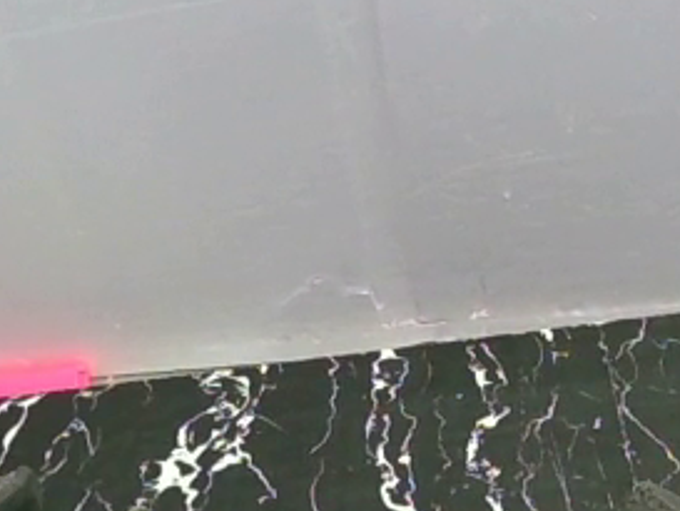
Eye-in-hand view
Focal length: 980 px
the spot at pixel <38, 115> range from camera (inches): 23.6
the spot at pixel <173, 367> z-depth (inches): 26.8
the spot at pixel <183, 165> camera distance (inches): 24.0
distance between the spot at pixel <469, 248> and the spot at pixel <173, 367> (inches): 8.7
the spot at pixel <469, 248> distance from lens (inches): 24.6
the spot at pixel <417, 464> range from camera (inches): 22.0
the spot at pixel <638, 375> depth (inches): 23.0
